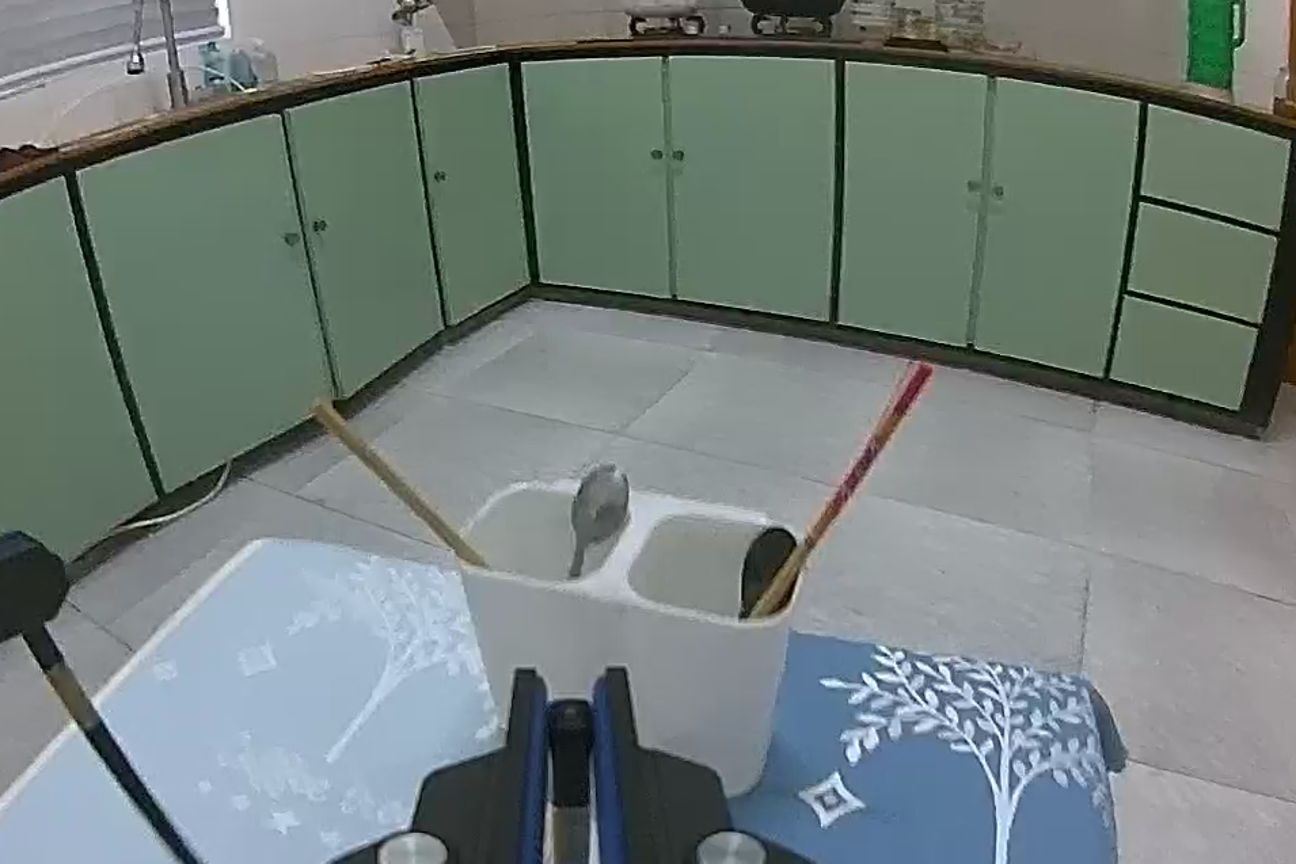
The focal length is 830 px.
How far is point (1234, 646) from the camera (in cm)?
102.4
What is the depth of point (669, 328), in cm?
223.7
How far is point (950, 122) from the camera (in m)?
1.62
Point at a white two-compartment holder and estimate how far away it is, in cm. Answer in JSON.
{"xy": [650, 606], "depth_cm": 32.4}
